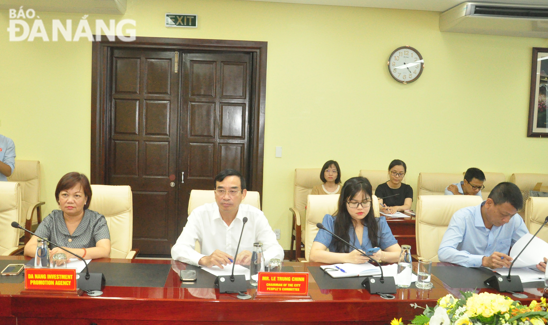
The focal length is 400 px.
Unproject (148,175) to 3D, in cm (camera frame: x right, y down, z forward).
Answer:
(-135, 14, 428)

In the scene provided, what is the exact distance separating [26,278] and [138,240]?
9.27 ft

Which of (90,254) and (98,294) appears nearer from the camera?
(98,294)

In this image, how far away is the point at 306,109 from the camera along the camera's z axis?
4254mm

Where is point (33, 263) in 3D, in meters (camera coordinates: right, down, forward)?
(-1.13, 0.48, 1.87)

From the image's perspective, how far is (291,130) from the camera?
4.25m

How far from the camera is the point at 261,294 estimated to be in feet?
5.19

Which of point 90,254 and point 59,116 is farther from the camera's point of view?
point 59,116

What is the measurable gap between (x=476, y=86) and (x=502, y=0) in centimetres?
93

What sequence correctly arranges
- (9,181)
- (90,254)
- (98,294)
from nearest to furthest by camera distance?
1. (98,294)
2. (90,254)
3. (9,181)

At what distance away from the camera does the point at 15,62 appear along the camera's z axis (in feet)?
13.2

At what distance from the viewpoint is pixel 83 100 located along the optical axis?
161 inches

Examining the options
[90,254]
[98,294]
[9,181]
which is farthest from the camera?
[9,181]

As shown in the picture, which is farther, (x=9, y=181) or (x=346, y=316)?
(x=9, y=181)

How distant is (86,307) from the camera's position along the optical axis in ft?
4.91

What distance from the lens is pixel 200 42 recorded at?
160 inches

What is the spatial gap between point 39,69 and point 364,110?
342 cm

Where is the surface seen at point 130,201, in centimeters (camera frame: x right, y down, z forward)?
(-93, 25, 256)

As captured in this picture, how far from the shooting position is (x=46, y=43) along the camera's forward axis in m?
4.04

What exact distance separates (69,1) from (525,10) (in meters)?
4.34

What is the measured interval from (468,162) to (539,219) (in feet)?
6.15

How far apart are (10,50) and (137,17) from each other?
1.33 m

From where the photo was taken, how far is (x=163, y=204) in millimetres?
4293
